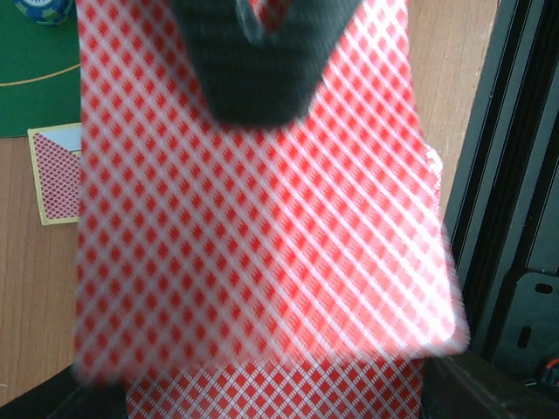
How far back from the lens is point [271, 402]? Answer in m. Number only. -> 0.073
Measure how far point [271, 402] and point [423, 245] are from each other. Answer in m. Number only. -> 0.046
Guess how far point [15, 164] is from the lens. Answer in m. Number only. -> 0.247
